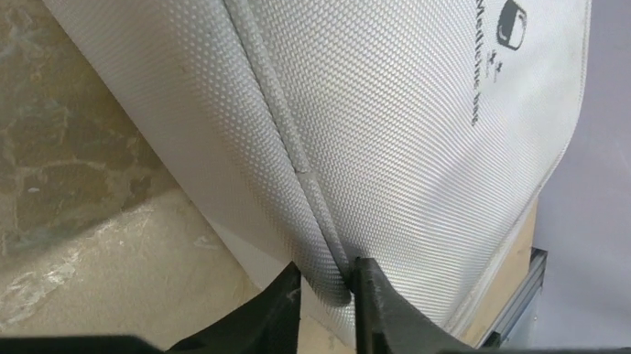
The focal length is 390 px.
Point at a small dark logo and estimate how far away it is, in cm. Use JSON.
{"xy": [513, 20], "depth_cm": 16.2}
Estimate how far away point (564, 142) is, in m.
0.26
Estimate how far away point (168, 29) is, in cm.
8.6
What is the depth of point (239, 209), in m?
0.14
